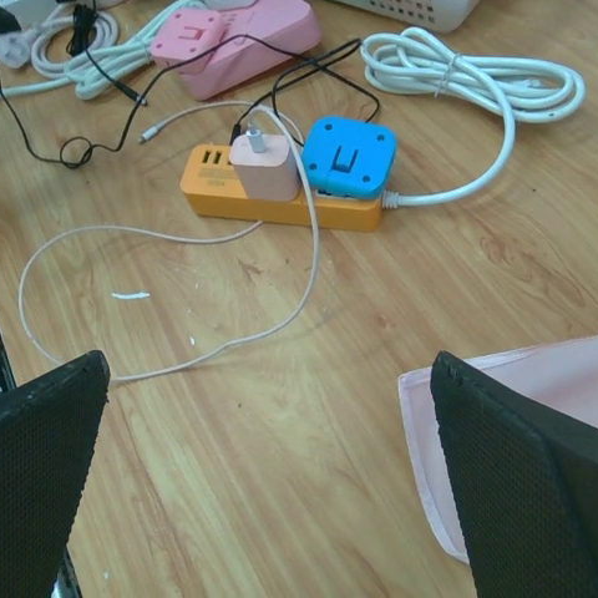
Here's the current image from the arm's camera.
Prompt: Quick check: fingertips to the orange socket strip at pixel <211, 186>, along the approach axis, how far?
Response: Approximately 25.7 cm

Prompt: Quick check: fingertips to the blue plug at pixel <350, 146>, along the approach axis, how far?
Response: Approximately 25.4 cm

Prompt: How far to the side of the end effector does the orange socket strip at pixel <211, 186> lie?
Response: 5.6 cm left

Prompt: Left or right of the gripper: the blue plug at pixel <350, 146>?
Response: Right

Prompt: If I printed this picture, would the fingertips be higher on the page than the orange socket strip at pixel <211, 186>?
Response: No

